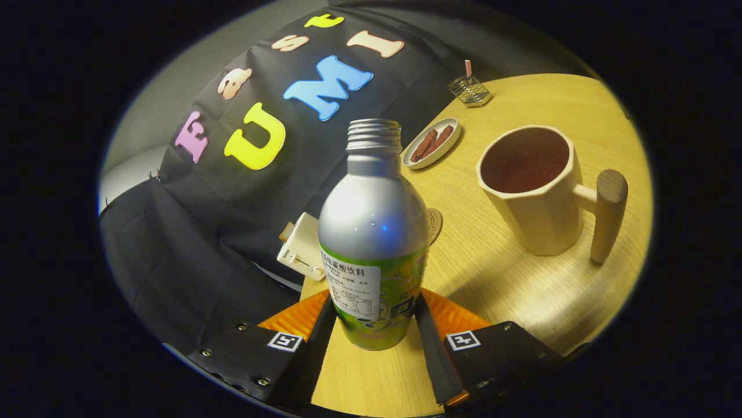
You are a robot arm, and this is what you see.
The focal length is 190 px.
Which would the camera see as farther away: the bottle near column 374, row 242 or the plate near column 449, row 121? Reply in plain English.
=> Looks like the plate.
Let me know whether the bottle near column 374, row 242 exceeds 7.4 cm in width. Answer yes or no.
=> no
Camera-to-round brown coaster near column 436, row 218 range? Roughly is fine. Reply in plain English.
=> The depth is 33 cm.
